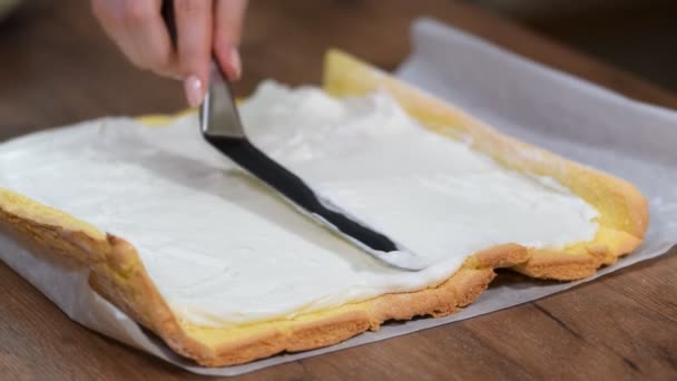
[request] How far is the offset spatula located at (285,179) from where the picture was taken? Use inches. Tell me briefly.
[reply] Its depth is about 31.9 in.
